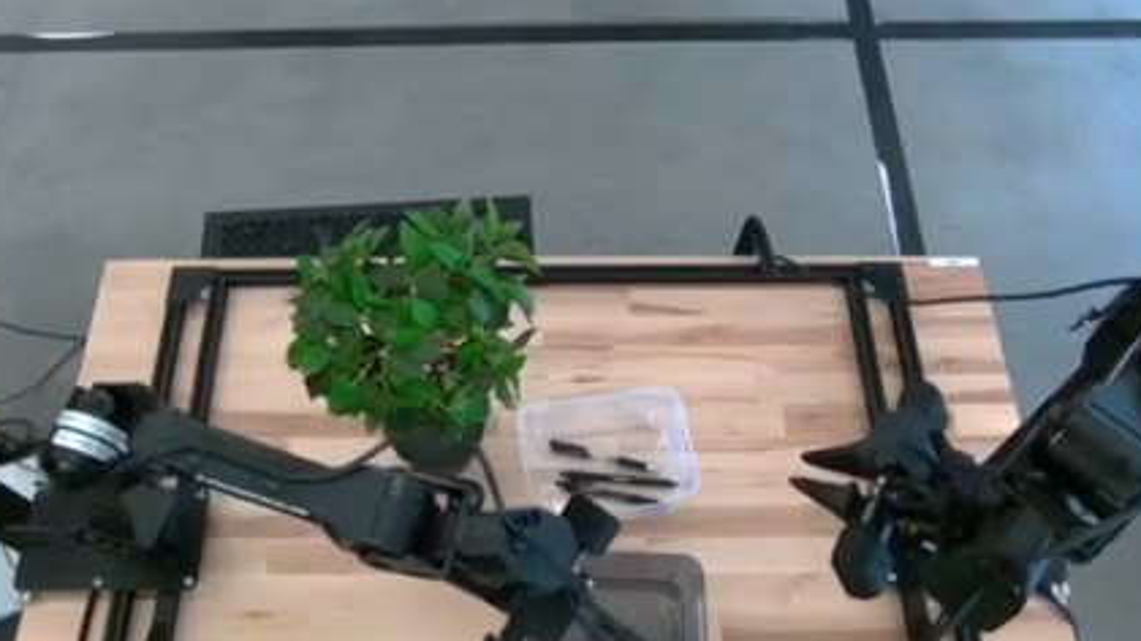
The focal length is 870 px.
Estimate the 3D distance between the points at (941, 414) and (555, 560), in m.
0.35
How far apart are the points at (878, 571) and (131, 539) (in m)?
0.71
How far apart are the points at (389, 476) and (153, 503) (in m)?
0.37
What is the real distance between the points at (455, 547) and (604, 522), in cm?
14.7
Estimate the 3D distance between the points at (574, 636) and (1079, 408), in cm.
40.0
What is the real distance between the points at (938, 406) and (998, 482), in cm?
13.6
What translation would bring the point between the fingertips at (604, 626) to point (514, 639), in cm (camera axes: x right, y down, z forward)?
-8.4, -0.1, -4.9
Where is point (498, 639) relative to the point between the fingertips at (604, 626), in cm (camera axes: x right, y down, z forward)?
-9.8, -0.2, -5.2
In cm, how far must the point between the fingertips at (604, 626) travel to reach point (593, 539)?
11.7
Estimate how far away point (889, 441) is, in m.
0.64
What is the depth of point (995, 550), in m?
0.57
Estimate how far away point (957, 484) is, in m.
0.65
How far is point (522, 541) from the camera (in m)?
0.64
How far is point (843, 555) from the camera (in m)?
0.66
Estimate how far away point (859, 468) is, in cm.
74.9
